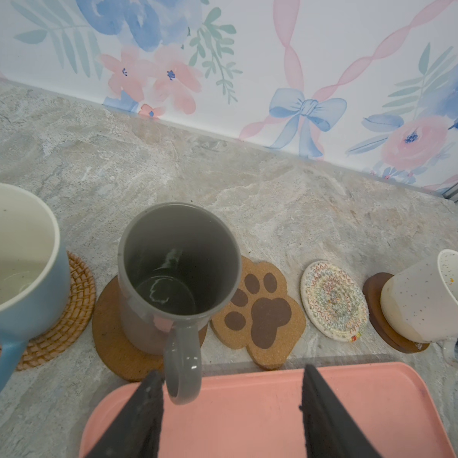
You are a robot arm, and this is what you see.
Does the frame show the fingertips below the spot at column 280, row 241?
Yes.
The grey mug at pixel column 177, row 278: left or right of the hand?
Left.
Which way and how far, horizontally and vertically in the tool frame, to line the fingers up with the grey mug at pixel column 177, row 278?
Left by 0.051 m, then down by 0.071 m.
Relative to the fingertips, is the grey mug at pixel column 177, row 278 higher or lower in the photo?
Higher.
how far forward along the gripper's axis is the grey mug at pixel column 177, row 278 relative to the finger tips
0.161 m.
